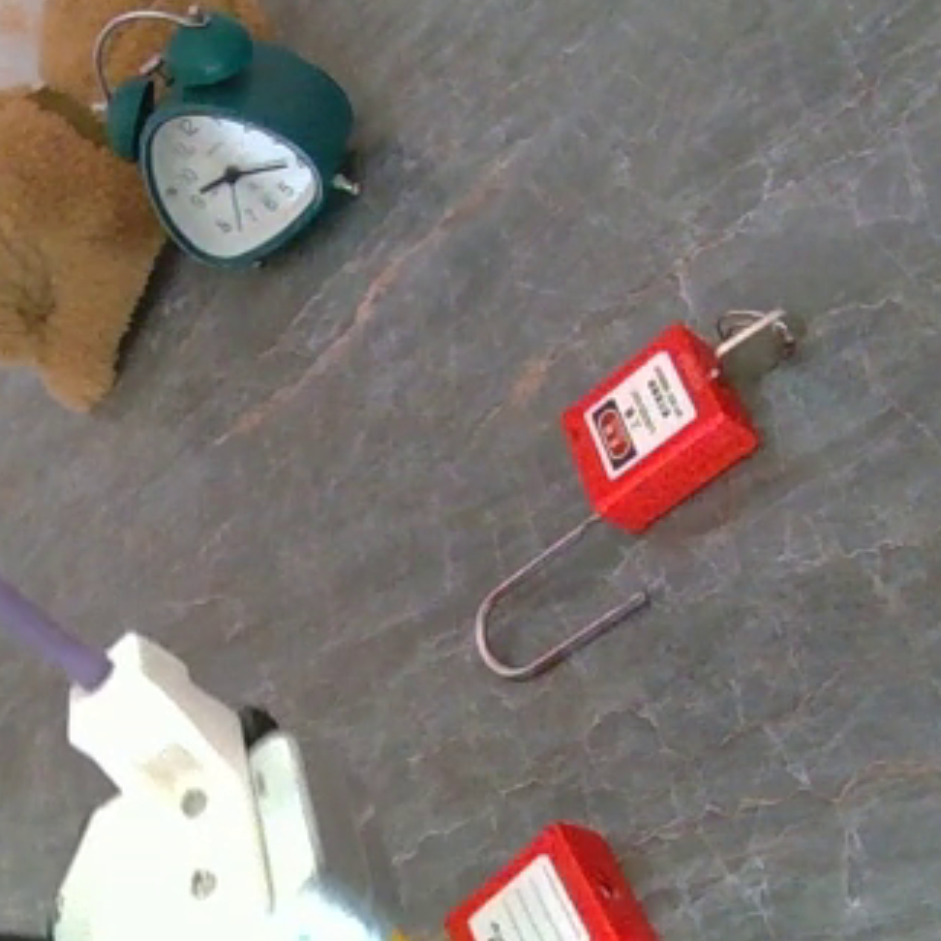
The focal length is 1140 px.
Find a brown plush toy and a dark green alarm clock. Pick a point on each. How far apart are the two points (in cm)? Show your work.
Brown plush toy: pixel (1, 219), depth ≈ 54.7 cm
Dark green alarm clock: pixel (233, 126), depth ≈ 47.1 cm
Offset in the image plane ≈ 12.5 cm
Depth offset = 54.7 − 47.1 = 7.6 cm
Total distance = √(offset in the image plane² + depth offset²) = √(12.5² + 7.6²) = 14.6 cm
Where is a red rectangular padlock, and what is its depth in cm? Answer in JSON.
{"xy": [556, 925], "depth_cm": 27.9}
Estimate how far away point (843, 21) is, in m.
0.33
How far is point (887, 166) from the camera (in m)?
0.31
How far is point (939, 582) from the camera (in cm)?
25.9
